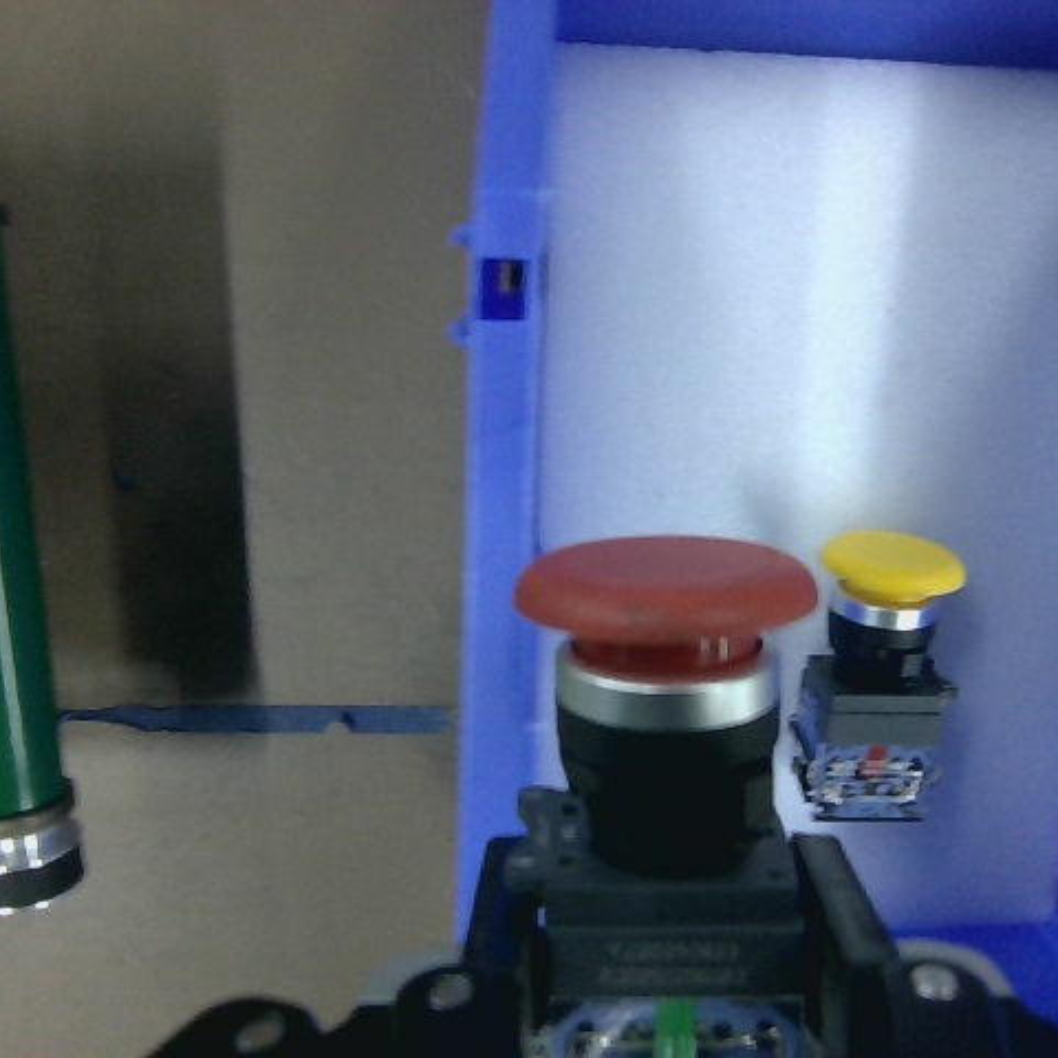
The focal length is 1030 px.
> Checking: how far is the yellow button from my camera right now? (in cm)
27.3
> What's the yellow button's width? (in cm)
3.6
